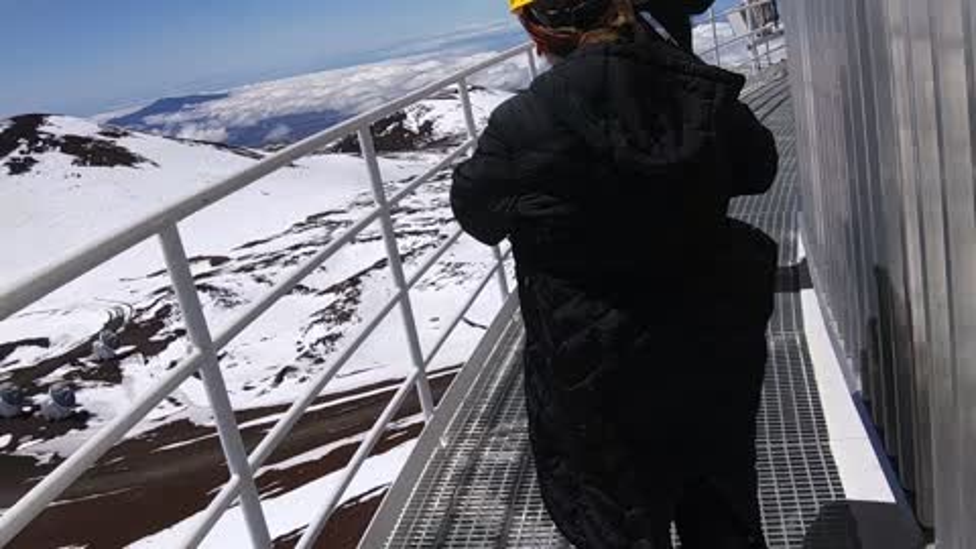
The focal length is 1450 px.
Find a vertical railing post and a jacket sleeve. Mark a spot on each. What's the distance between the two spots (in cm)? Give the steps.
Vertical railing post: at (397, 269), depth ~ 508.0 cm
Jacket sleeve: at (486, 190), depth ~ 354.1 cm
Difference across the image ~ 36.5 cm
Depth difference = 508.0 - 354.1 = 153.9 cm
Distance = sqrt(difference across the image**2 + depth difference**2) = sqrt(36.5**2 + 153.9**2) = 158.2 cm
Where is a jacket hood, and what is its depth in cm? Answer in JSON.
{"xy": [639, 102], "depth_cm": 336.9}
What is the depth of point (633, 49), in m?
3.38
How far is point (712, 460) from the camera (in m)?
3.72
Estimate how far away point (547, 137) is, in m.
3.41
